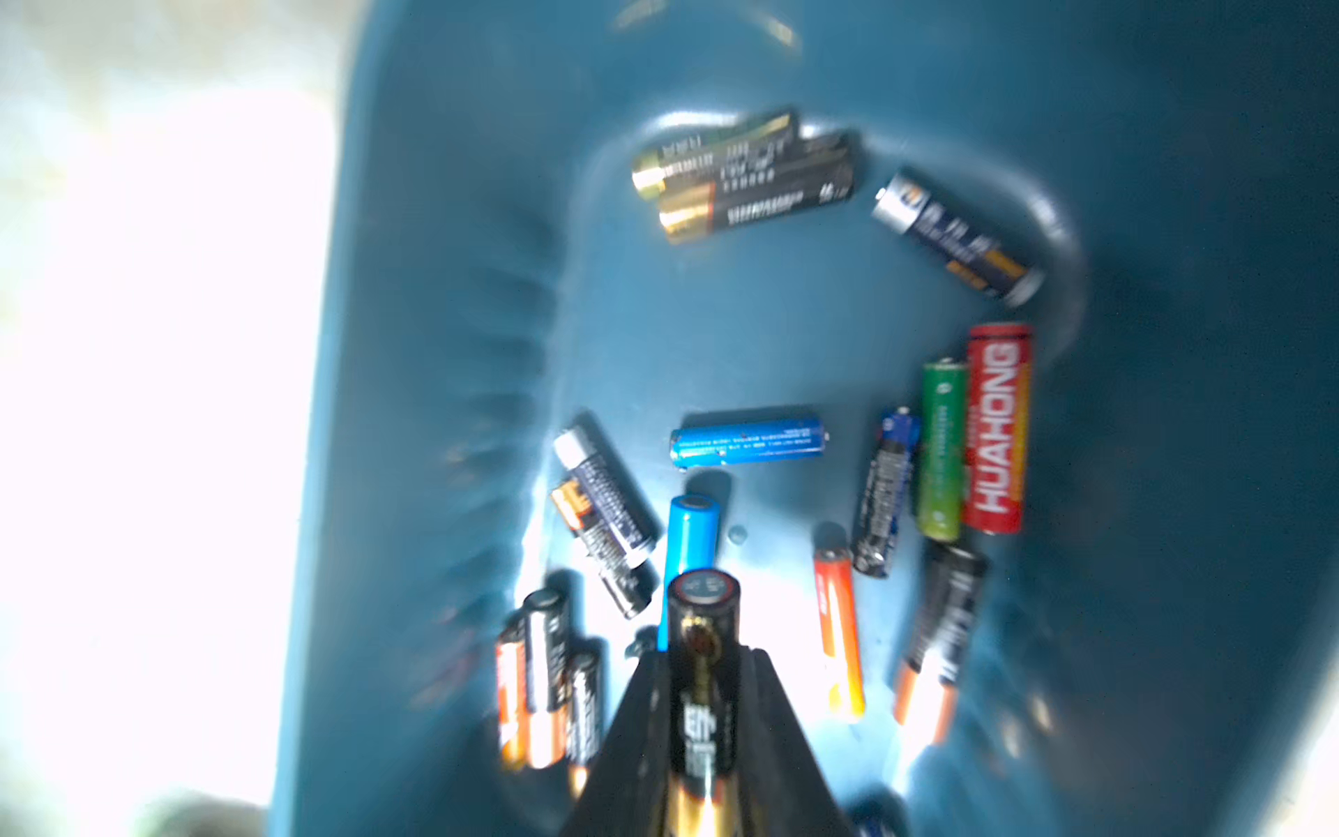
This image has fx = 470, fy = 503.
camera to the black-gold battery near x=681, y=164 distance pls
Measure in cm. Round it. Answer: Somewhere near 12 centimeters.
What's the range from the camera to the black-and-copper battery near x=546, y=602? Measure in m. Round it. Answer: 0.14 meters, roughly.
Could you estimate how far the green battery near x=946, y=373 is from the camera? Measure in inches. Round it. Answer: Estimated at 5 inches.
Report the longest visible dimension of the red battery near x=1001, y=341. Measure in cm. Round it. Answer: Around 5 centimeters, longest side.
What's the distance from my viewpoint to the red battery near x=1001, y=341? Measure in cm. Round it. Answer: Around 11 centimeters.
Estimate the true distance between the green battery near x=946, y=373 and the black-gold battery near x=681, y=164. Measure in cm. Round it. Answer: Roughly 8 centimeters.
